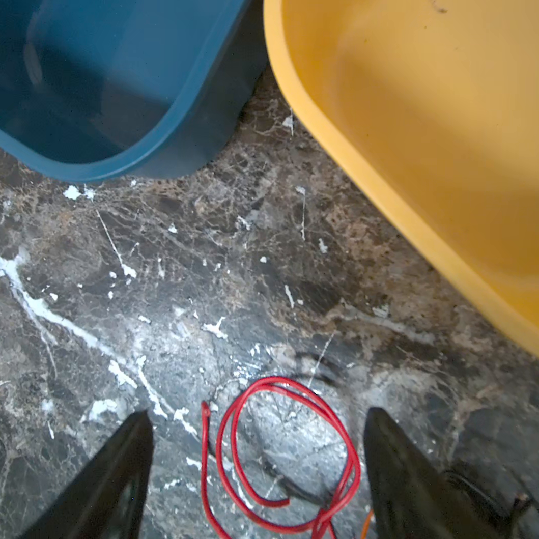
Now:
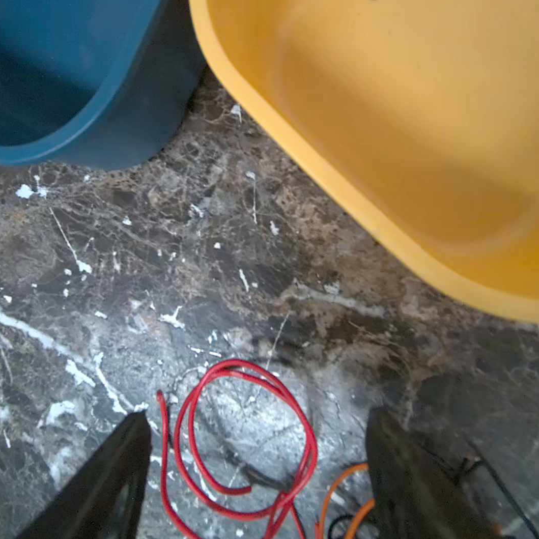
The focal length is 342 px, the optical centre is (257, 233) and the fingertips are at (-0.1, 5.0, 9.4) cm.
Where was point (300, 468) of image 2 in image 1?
[340, 486]
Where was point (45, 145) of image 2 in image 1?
[111, 166]
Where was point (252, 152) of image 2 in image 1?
[303, 167]
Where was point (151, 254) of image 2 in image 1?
[196, 263]
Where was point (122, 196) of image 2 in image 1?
[168, 203]
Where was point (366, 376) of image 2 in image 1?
[412, 402]
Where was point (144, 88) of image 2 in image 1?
[206, 106]
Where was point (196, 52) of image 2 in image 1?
[254, 63]
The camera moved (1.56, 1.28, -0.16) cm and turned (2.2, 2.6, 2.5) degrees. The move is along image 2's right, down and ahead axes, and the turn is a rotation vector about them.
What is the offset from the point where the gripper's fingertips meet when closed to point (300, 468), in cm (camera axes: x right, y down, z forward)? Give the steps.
In image 1: (340, 486)
Lens distortion: small
Corrected for the turn = (340, 486) rotated by (-2.2, -2.6, -2.5) degrees = (337, 500)
Parallax in x = 337 - 300 = 37 px
Pixels from centre = 337 - 257 = 80 px
Depth = (focal length * move right - pixels from centre * move ahead) / parallax = (342 * 1.56 - 80 * (-0.16)) / 37 = (533.52 - (-12.8)) / 37 = 546.32 / 37 = 14.8 cm
Right of the camera: about 1.9 cm
Down from the camera: about 9.5 cm
From the fingertips = (right, down, depth) - fingertips = (1.9, 9.5, 14.8) - (-0.1, 5.0, 9.4) = (2.0, 4.5, 5.4) cm
Would closing now pinch that exact spot? no
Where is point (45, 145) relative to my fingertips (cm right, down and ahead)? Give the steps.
In image 1: (111, 166)
Lens distortion: small
Corrected for the turn = (111, 166) rotated by (-2.2, -2.6, -2.5) degrees = (91, 185)
Parallax in x = 91 - 45 = 46 px
Pixels from centre = 91 - 257 = -166 px
Depth = (focal length * move right - pixels from centre * move ahead) / parallax = (342 * 1.56 - (-166) * (-0.16)) / 46 = (533.52 - 26.56) / 46 = 506.96 / 46 = 11.0 cm
Right of the camera: about -6.8 cm
Down from the camera: about -2.6 cm
From the fingertips = (right, down, depth) - fingertips = (-6.8, -2.6, 11.0) - (-0.1, 5.0, 9.4) = (-6.7, -7.6, 1.6) cm
Would closing now pinch that exact spot? no
